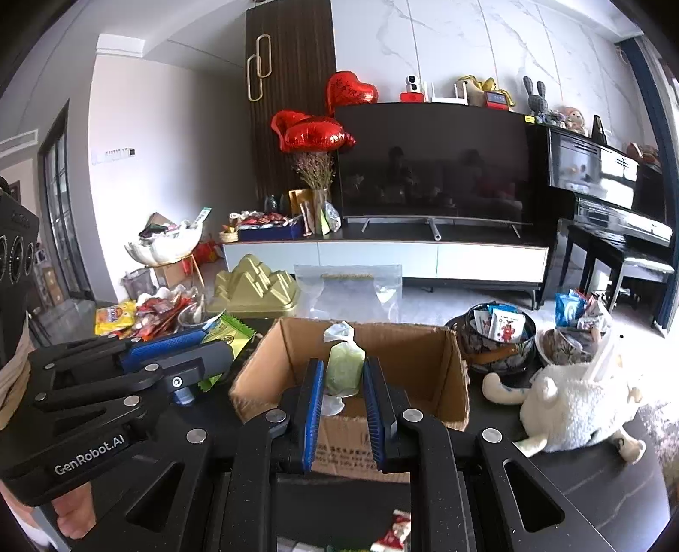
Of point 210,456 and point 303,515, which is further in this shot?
point 303,515

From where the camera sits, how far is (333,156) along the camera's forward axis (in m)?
1.50

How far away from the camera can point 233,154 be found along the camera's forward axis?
10.091 ft

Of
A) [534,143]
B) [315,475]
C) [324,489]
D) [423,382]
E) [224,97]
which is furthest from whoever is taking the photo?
[224,97]

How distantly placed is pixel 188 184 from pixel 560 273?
353.4cm

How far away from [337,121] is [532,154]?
1209 mm

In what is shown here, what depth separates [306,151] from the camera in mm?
1363

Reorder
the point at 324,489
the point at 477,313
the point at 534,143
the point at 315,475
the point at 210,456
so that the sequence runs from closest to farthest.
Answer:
1. the point at 210,456
2. the point at 324,489
3. the point at 315,475
4. the point at 477,313
5. the point at 534,143

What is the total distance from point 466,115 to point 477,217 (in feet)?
2.09

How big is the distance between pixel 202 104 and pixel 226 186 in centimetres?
115.0

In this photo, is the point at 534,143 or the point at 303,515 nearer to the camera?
the point at 303,515

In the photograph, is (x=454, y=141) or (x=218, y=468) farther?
(x=454, y=141)

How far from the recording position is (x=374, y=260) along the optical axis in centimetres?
140.6

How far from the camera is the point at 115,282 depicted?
1612mm

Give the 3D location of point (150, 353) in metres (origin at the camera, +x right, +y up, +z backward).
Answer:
(-0.107, -0.042, -0.116)

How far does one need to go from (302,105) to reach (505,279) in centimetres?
163.6

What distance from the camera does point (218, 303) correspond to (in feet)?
1.67

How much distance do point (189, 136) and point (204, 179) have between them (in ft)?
1.85

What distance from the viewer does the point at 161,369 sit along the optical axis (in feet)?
0.31

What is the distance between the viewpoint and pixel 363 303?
19.38 inches

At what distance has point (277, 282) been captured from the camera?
51.0 centimetres

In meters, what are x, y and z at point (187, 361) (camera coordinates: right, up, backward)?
(-0.075, -0.040, -0.110)

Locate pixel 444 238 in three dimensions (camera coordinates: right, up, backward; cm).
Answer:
(55.0, 20.5, -131.4)
